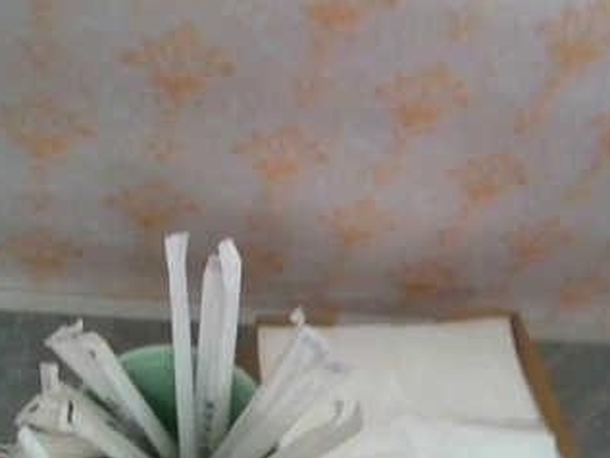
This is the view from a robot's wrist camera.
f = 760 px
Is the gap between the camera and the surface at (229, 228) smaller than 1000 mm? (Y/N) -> Y
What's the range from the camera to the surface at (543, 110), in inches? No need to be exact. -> ~18 in
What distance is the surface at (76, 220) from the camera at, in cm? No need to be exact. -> ~51 cm
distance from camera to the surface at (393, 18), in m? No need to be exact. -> ~0.39 m
